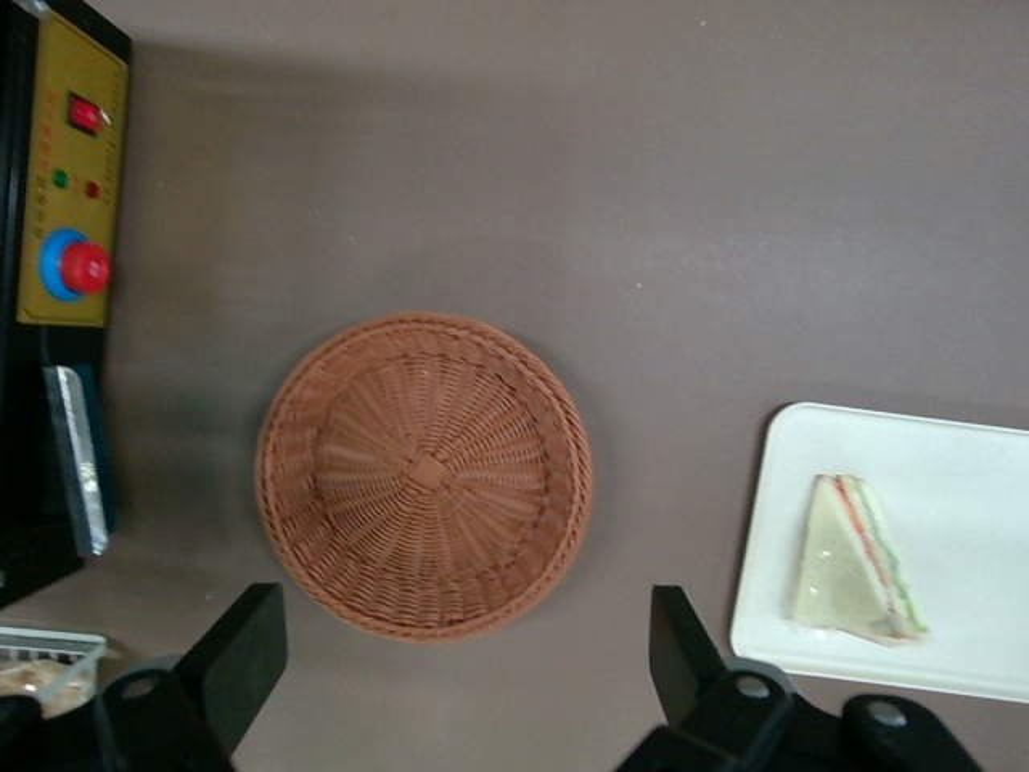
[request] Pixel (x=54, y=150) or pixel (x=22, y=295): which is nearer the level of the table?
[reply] pixel (x=54, y=150)
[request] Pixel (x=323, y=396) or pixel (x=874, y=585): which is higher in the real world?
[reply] pixel (x=874, y=585)
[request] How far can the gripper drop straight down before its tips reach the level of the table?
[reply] 42.3 cm
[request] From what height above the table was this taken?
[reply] 58.0 cm
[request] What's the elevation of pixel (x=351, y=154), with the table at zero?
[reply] 0.0 cm
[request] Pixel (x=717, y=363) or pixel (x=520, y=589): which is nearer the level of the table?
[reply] pixel (x=717, y=363)
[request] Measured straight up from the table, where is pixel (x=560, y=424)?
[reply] 4.6 cm
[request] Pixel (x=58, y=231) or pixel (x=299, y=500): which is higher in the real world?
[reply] pixel (x=58, y=231)
